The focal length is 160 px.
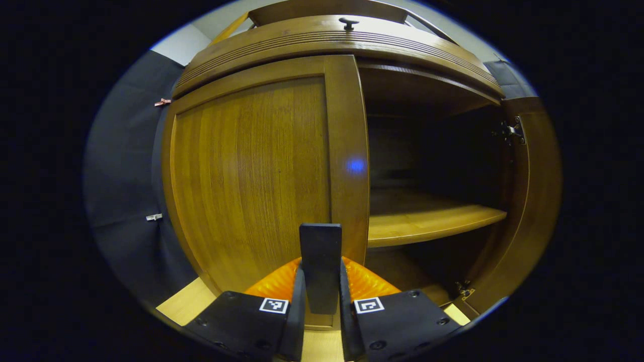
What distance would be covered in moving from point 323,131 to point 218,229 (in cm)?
17.4

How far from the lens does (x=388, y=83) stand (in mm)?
179

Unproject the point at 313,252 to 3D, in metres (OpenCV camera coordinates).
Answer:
(-0.006, 0.057, 0.109)

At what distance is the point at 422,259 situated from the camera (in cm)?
41.3

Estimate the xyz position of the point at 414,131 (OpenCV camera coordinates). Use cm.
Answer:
(29.6, -18.8, 42.7)

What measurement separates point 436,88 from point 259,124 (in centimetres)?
25.1

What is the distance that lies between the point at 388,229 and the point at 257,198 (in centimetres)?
15.4

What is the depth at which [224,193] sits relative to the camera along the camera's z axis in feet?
0.500

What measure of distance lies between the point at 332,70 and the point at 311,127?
7.6 cm

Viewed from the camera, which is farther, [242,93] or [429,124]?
[429,124]

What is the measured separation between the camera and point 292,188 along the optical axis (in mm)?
145

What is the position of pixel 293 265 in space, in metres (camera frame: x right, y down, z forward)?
(-0.024, 0.080, 0.121)

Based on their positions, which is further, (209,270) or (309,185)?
(209,270)

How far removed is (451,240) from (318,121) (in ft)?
1.479

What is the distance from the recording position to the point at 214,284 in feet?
0.611

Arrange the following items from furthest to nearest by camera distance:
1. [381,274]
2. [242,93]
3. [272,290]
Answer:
1. [381,274]
2. [242,93]
3. [272,290]

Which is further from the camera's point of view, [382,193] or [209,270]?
[382,193]

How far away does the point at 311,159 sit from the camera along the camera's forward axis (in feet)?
0.459

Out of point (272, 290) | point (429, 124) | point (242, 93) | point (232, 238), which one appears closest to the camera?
point (272, 290)

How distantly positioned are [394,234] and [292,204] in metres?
0.119

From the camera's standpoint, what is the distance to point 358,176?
13.7 centimetres

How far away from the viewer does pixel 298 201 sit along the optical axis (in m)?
0.147

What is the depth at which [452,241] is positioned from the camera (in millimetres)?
290
